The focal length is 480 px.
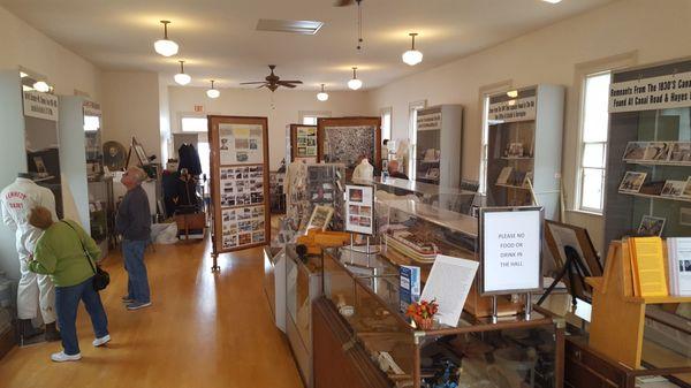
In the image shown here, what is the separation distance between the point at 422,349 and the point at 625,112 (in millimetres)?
3857

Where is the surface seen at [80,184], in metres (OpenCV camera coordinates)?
(-3.65, -0.13, 6.61)

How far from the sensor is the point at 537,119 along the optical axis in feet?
20.0

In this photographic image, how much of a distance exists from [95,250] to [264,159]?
10.2ft

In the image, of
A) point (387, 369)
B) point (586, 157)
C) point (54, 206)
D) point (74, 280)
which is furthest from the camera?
point (586, 157)

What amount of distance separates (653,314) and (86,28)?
7086mm

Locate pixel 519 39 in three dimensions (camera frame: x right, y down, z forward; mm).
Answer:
(2564, -2267, 7070)

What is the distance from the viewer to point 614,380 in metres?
1.60

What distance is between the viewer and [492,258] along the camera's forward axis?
176cm

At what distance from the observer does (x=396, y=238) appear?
2.84 metres

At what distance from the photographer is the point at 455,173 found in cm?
895

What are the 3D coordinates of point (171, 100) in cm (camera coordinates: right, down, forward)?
(-485, -259, 1338)

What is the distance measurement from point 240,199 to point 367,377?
4.94 m

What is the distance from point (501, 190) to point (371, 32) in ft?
9.65

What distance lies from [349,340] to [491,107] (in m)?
5.29

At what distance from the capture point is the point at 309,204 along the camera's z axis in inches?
199

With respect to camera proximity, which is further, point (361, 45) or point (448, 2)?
point (361, 45)

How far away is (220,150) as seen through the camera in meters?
6.49

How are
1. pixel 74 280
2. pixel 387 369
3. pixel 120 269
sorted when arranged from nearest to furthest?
pixel 387 369, pixel 74 280, pixel 120 269

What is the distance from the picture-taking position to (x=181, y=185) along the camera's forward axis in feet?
29.6

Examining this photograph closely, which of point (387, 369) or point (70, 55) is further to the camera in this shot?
point (70, 55)

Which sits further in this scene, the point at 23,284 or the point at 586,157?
the point at 586,157

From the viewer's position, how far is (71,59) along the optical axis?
8141mm
